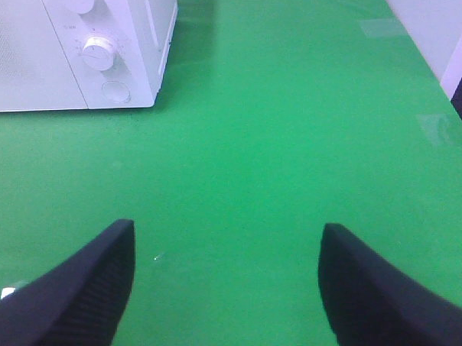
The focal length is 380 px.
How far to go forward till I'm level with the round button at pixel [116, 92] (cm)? ~39.5 centimetres.
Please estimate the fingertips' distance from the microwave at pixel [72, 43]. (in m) ~0.409 metres.
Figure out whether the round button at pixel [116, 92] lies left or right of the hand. Left.
